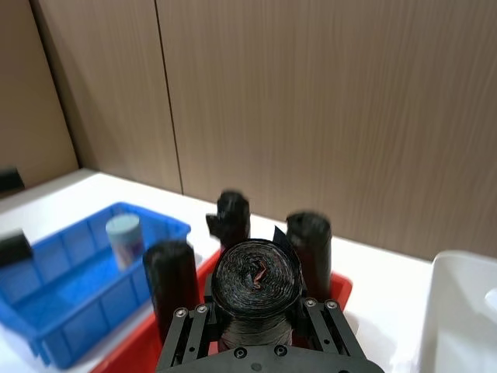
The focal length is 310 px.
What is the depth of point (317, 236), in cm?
29.0
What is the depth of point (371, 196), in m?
0.497
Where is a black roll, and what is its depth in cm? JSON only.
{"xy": [169, 259], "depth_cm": 26.1}
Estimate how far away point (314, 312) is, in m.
0.131
